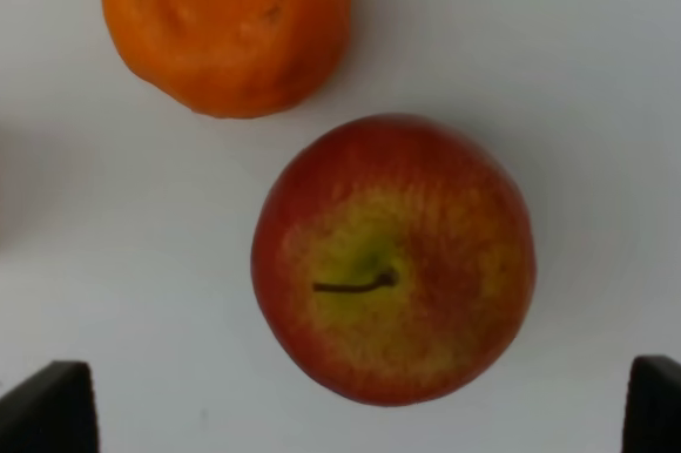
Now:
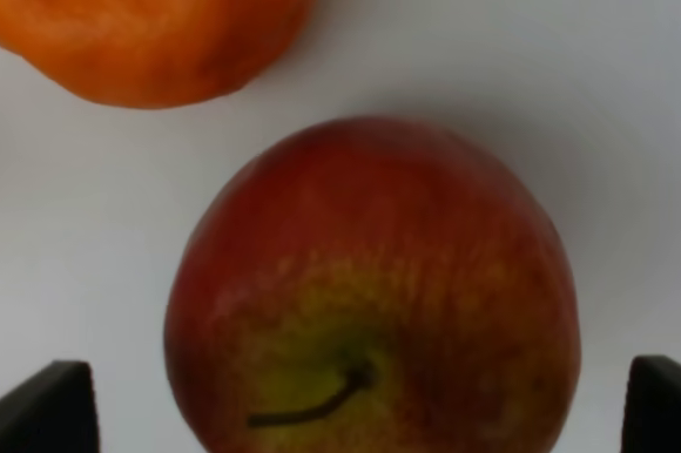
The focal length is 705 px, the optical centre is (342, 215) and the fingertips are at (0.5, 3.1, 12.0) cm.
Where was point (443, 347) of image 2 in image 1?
[440, 244]
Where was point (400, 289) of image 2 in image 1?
[412, 204]
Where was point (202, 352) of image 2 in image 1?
[282, 255]
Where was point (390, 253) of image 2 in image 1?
[405, 182]
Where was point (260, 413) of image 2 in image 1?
[321, 283]
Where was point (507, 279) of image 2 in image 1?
[481, 199]
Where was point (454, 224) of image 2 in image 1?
[445, 164]
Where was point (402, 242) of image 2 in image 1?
[412, 174]
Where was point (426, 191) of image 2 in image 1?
[427, 145]
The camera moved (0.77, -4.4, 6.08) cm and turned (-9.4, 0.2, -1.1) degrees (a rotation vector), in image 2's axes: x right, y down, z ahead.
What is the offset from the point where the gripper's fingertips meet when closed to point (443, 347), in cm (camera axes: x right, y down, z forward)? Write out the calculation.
In image 1: (440, 244)
Lens distortion: small
With the camera's turn undone = (440, 244) rotated by (9.4, -0.2, 1.1) degrees = (439, 130)
Parallax in y = 130 - 347 = -217 px
Pixels from centre = 130 - 215 = -85 px
Depth = (focal length · move down - pixels from centre · move ahead) / parallax = (705 · (-4.4) - (-85) · 6.08) / (-217) = (-3102 - (-516.8)) / (-217) = -2585.2 / (-217) = 11.9 cm
Right of the camera = (x - centre x) · depth / focal length = (443 - 342) · 11.9 / 705 = 1.7 cm
Down from the camera = (y - centre y) · depth / focal length = (347 - 215) · 11.9 / 705 = 2.2 cm
Offset = (right, down, depth) - fingertips = (1.7, 2.2, 11.9) - (0.5, 3.1, 12.0) = (1.2, -0.9, -0.1) cm
Would closing now pinch that exact spot? yes
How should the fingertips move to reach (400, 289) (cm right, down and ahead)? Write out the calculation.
In image 1: (412, 204)
Lens distortion: small
With the camera's turn undone = (412, 204) rotated by (9.4, -0.2, 1.1) degrees = (412, 88)
Parallax in y = 88 - 289 = -201 px
Pixels from centre = 88 - 215 = -127 px
Depth = (focal length · move down - pixels from centre · move ahead) / parallax = (705 · (-4.4) - (-127) · 6.08) / (-201) = (-3102 - (-772.16)) / (-201) = -2329.84 / (-201) = 11.6 cm
Right of the camera = (x - centre x) · depth / focal length = (400 - 342) · 11.6 / 705 = 1.0 cm
Down from the camera = (y - centre y) · depth / focal length = (289 - 215) · 11.6 / 705 = 1.2 cm
Offset = (right, down, depth) - fingertips = (1.0, 1.2, 11.6) - (0.5, 3.1, 12.0) = (0.5, -1.9, -0.4) cm
Would closing now pinch that exact spot? no
